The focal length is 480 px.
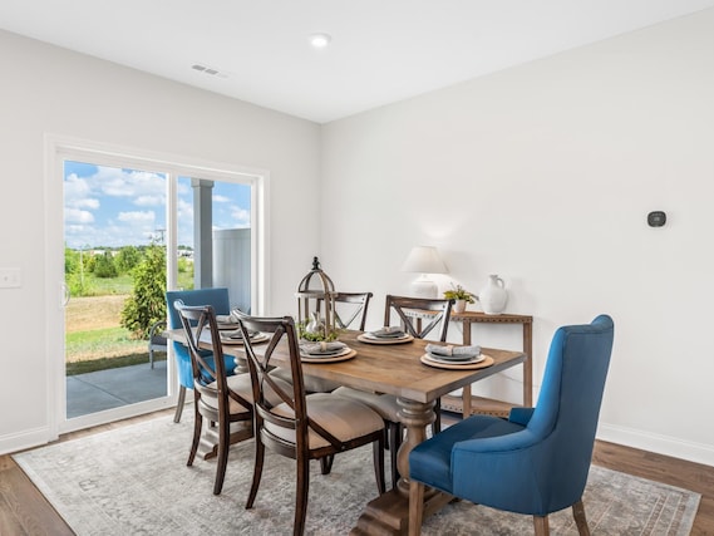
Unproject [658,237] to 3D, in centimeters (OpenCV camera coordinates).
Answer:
(191, -19, 307)

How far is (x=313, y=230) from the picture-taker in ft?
16.8

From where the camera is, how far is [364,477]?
2.68 m

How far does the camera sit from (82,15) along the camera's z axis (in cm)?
287

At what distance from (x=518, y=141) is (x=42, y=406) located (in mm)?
3898

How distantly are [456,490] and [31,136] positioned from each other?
3.33 m

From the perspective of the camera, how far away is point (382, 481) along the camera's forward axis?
241 centimetres

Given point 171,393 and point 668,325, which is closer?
point 668,325

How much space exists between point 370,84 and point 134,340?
286 cm

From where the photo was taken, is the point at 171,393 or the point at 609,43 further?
the point at 171,393

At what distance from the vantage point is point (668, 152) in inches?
119

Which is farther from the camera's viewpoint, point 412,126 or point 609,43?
point 412,126

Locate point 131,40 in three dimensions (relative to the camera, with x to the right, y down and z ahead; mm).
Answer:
(-1510, -1518, 3191)

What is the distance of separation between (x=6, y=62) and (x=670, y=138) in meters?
4.23

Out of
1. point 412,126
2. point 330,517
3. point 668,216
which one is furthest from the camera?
point 412,126

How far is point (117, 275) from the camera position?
12.2 feet

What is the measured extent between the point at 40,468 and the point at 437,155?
3.63 metres

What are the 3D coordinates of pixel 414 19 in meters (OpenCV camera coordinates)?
(0.35, -1.52, 2.94)

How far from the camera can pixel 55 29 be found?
3.03 m

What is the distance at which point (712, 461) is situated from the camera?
9.43ft

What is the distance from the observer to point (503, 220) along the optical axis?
3782 mm

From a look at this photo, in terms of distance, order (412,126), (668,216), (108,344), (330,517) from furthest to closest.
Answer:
(412,126)
(108,344)
(668,216)
(330,517)

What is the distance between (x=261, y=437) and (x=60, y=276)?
6.80 feet
